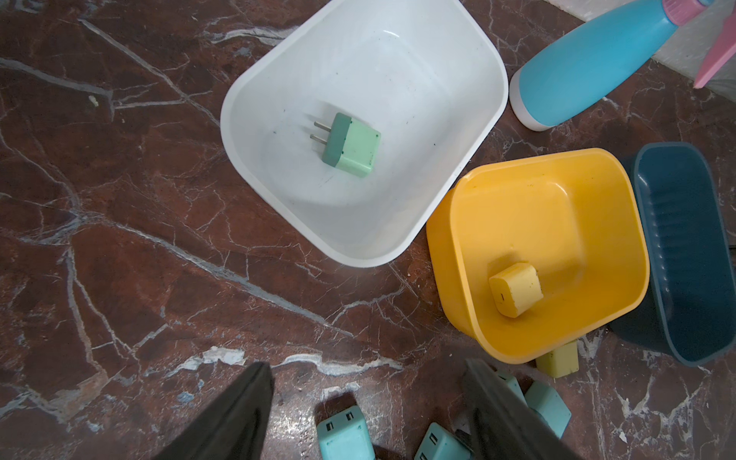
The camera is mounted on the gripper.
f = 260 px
1. Would a gripper entering from the right border of the photo reach the yellow bin @ [548, 211] sooner than one entering from the left border?
Yes
2. If the camera were level and pointing due south, would the yellow box @ [558, 363] be toward the east or west?
West
